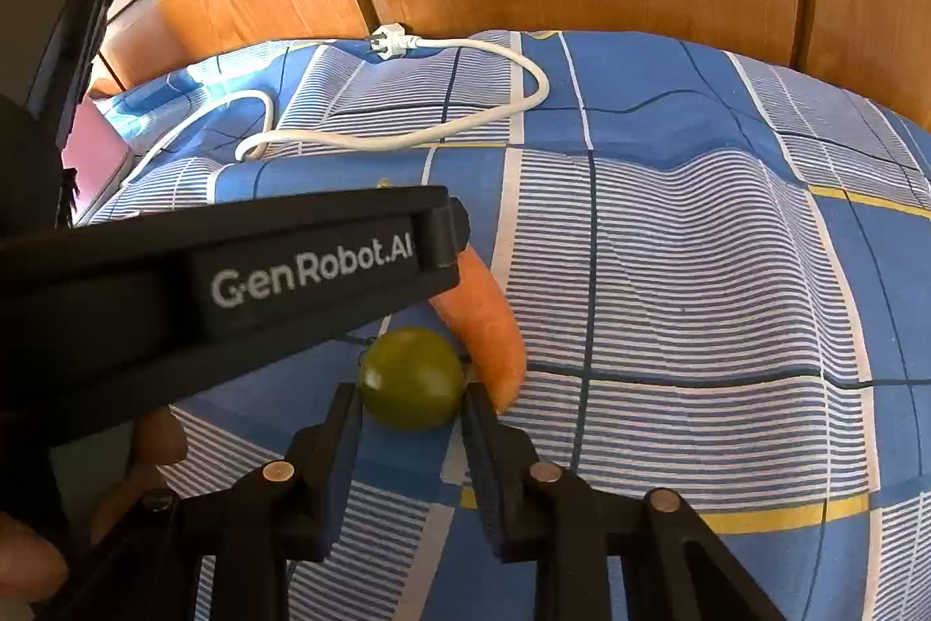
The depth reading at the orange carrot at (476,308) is 5.1 inches.
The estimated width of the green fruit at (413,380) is 1.2 inches.
